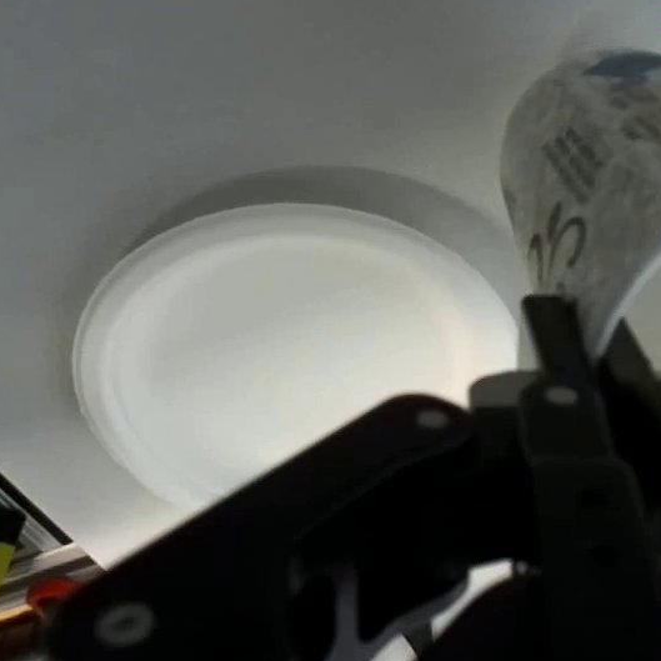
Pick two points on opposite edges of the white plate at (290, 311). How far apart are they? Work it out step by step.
Real size ≈ 14.2 cm
Edges: (83, 408), (461, 259)
Apparent size = sqrt((461 - 83)^2 + (408 - 259)^2) = 406 px
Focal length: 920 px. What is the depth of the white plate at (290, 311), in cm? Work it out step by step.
Depth = focal length * real size / apparent size = 920 * 14.2 / 406 = 32.2 cm
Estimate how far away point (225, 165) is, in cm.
27.5
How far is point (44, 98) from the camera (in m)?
0.26
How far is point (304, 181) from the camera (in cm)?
28.0
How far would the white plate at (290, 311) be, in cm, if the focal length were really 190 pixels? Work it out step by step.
Depth = focal length * real size / apparent size = 190 * 14.2 / 406 = 6.6 cm
